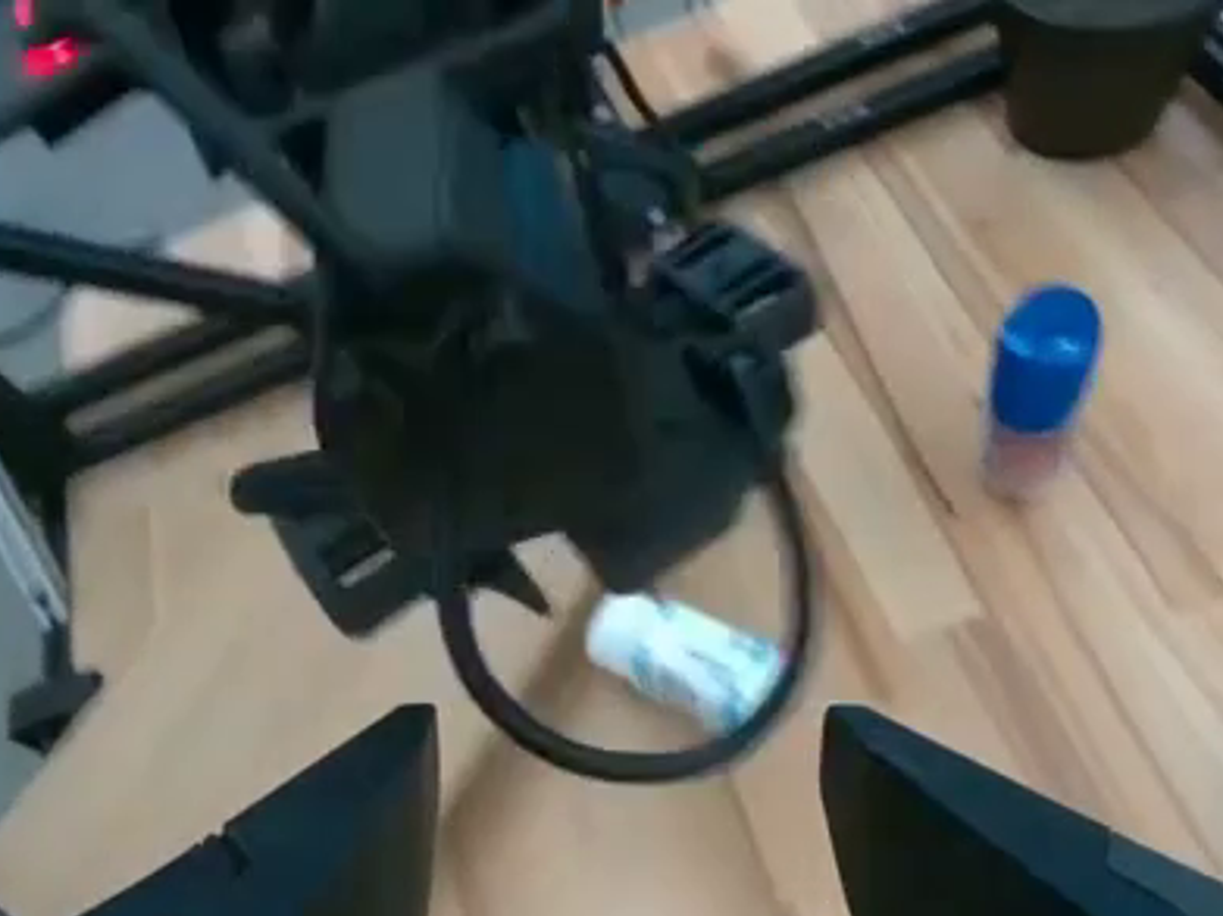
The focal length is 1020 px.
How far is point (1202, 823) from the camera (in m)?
0.400
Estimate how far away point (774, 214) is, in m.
0.611
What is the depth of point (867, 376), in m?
0.540
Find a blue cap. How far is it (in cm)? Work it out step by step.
Position in the image: (1049, 332)
Edges: (1031, 430), (1060, 286)
Apparent size = √((1060 - 1031)² + (430 - 286)²) = 147 px
Physical size ≈ 6.2 cm
Distance from the camera = focal length · physical size / apparent size = 1020 · 6.2 / 147 = 43.0 cm
